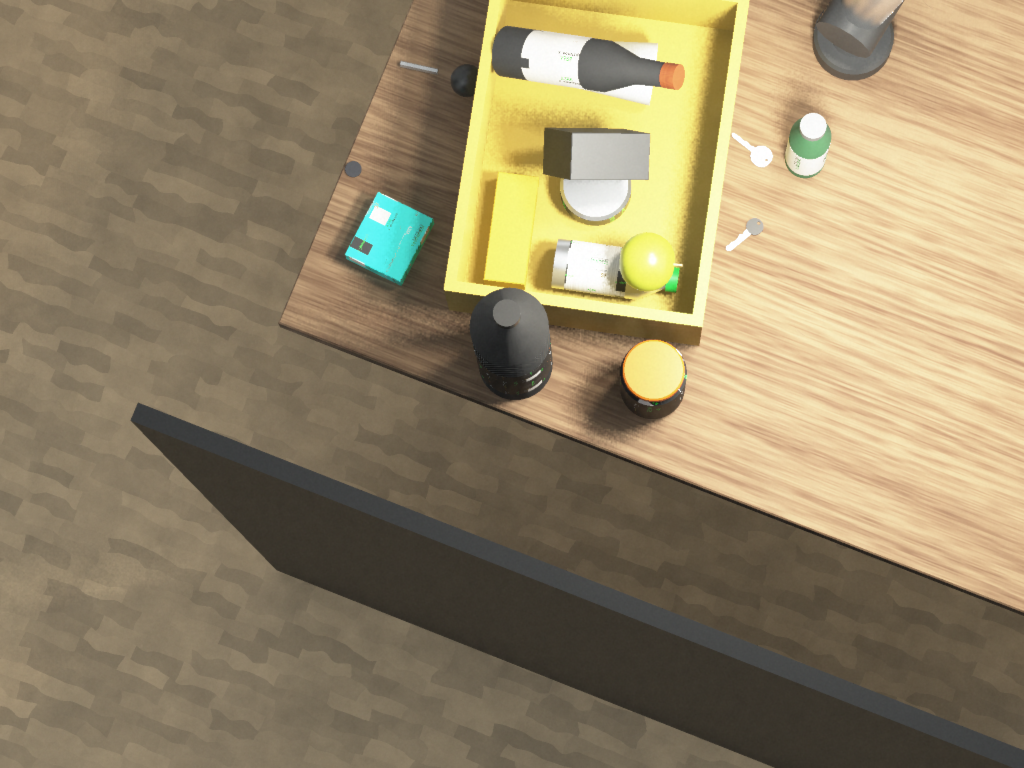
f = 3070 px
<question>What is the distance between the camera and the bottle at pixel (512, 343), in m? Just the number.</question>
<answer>3.37</answer>
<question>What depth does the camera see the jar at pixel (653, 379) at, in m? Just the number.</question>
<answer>3.51</answer>
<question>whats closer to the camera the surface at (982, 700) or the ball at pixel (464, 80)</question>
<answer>ball at pixel (464, 80)</answer>
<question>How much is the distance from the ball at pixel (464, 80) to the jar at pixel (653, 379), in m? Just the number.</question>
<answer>0.44</answer>
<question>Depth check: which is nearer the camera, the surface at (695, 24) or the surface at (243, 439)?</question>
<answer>surface at (695, 24)</answer>
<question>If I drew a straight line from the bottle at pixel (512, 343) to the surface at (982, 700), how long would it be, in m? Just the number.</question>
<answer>1.32</answer>
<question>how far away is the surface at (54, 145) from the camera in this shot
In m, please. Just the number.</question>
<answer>4.58</answer>
